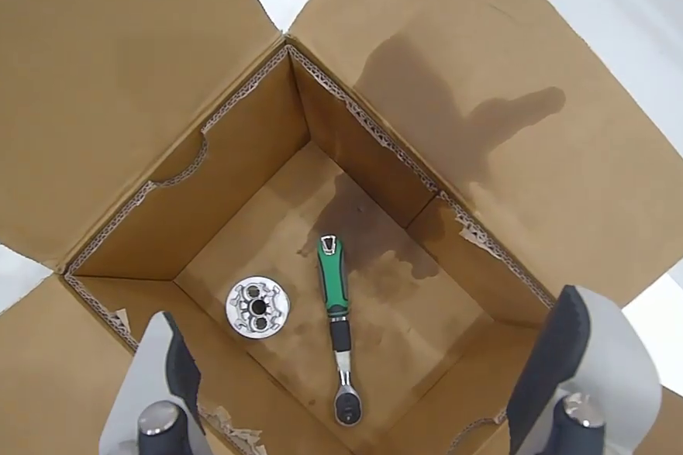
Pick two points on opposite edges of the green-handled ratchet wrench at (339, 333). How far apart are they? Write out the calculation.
True span: about 19.7 cm
Edge pixels: (329, 235), (349, 425)
Span in the image = sqrt((349 - 329)^2 + (425 - 235)^2) = 191 px
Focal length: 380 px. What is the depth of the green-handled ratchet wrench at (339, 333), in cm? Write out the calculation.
Depth = focal length * true span / span in the image = 380 * 19.7 / 191 = 39.2 cm
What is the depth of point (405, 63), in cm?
24.2
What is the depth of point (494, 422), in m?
0.272
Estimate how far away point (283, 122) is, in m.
0.330
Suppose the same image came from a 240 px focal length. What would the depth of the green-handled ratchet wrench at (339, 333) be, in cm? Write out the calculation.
Depth = focal length * true span / span in the image = 240 * 19.7 / 191 = 24.8 cm
